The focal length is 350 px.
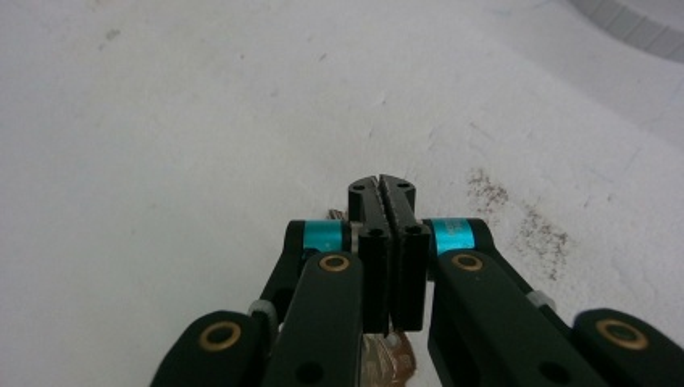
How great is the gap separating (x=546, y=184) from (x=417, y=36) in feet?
0.327

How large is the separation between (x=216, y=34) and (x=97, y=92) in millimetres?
73

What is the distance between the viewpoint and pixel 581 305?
0.136 meters

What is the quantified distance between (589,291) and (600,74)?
0.346 feet

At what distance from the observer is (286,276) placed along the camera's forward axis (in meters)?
0.080

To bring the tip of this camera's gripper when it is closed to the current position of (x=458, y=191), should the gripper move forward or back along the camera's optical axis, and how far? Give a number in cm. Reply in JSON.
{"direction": "forward", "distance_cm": 4.3}

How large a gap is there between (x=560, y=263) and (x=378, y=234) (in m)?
0.101

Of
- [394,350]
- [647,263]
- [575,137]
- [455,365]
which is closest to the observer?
[455,365]

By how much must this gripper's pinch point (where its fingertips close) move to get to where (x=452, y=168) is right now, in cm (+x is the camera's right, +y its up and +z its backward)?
(4.2, 1.8, -4.7)

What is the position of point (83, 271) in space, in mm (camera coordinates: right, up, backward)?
(-117, -36, -158)

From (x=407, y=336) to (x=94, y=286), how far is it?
138mm

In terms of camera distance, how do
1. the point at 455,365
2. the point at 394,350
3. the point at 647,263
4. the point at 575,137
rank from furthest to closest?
the point at 575,137, the point at 647,263, the point at 394,350, the point at 455,365

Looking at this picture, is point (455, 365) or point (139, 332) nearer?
point (455, 365)

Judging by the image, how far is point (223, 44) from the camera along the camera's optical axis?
19.5 centimetres

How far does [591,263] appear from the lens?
0.462ft

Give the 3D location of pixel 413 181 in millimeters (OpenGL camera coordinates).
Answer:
(33, 5, -159)

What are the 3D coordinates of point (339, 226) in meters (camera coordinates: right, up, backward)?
(-0.001, -0.009, -0.091)

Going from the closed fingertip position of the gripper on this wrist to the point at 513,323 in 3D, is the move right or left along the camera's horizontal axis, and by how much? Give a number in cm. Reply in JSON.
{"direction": "right", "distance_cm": 1.8}

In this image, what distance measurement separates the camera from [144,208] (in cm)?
16.6

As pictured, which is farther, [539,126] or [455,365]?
[539,126]

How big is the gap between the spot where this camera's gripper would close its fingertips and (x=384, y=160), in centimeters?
5.7

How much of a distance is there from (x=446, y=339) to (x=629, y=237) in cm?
12.1

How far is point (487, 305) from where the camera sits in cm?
5.9

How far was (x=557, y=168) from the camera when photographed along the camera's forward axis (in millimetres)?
156

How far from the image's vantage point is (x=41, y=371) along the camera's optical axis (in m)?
0.145

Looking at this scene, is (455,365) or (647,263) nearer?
(455,365)

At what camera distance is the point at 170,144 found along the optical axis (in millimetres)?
176
